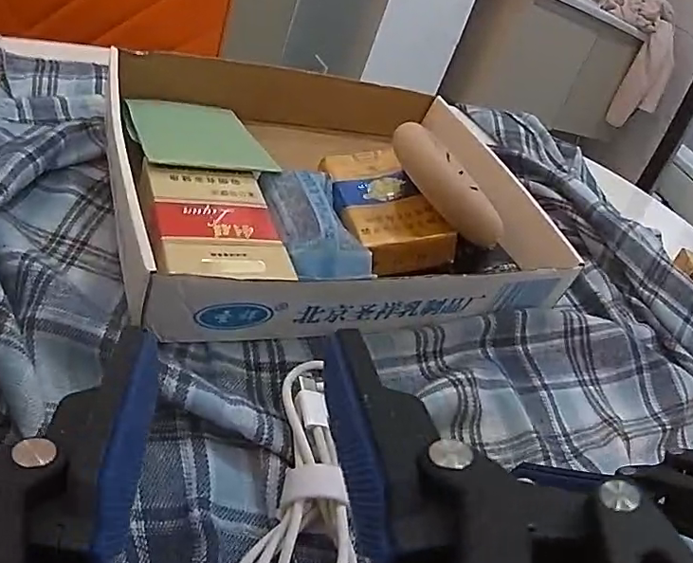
Roughly how much farther back than the surface at (x=581, y=477) is the surface at (x=378, y=216), in centimeters? Round it.
Approximately 9 centimeters
how far between the surface at (x=428, y=361) and the surface at (x=598, y=160)
Report lengths in centimeters. Round it.
Approximately 205 centimeters
Check if the surface at (x=378, y=296) is closer to camera than the surface at (x=570, y=376). True or false?
True
Estimate the camera's range to the surface at (x=155, y=507). Report lengths in centimeters. Round it.
Approximately 17 centimeters
Where along the depth axis is the surface at (x=428, y=361), counting from the camera, in centimeters? Round it.
Approximately 27 centimeters
